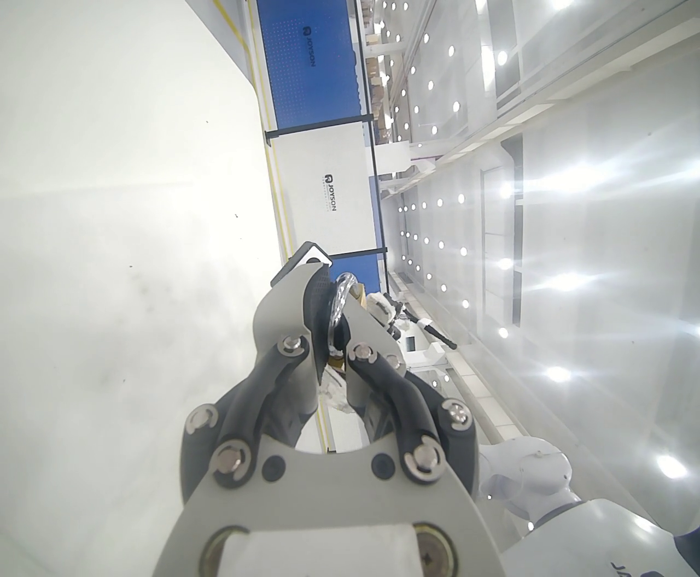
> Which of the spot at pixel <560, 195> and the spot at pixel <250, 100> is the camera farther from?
the spot at pixel <560, 195>
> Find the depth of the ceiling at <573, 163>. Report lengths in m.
approximately 3.19 metres
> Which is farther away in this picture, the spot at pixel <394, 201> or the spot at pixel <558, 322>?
the spot at pixel <394, 201>
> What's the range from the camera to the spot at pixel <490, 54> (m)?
approximately 4.04 metres
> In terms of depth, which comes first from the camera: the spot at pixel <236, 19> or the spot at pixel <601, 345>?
the spot at pixel <236, 19>
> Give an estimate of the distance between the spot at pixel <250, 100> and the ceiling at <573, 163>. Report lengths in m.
approximately 4.34 metres
